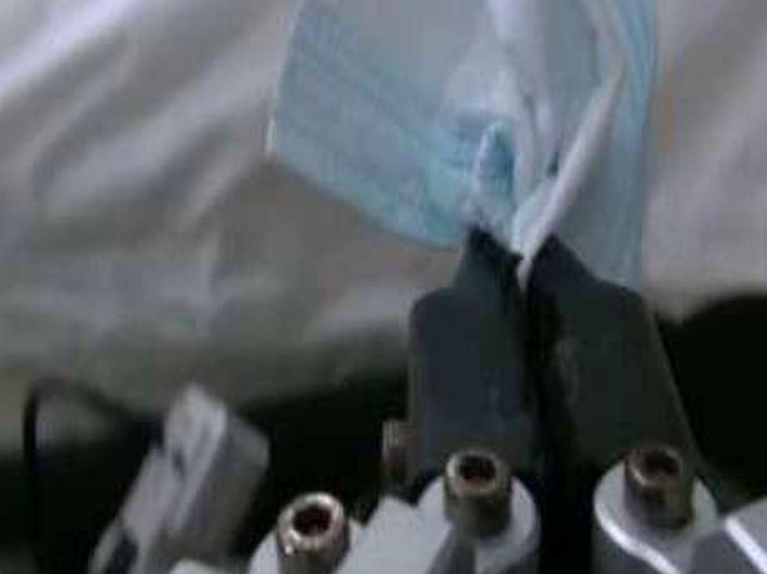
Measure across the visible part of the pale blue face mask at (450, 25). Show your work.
True size ≈ 5.9 cm
Edges: (298, 14), (654, 40)
Apparent size = √((654 - 298)² + (40 - 14)²) = 357 px
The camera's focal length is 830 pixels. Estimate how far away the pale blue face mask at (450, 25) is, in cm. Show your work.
Distance from the camera = focal length × true size / apparent size = 830 × 5.9 / 357 = 13.7 cm
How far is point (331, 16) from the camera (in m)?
0.137
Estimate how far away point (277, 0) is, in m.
0.349
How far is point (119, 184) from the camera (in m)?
0.376
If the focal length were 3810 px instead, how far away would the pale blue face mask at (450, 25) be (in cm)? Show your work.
Distance from the camera = focal length × true size / apparent size = 3810 × 5.9 / 357 = 63.0 cm
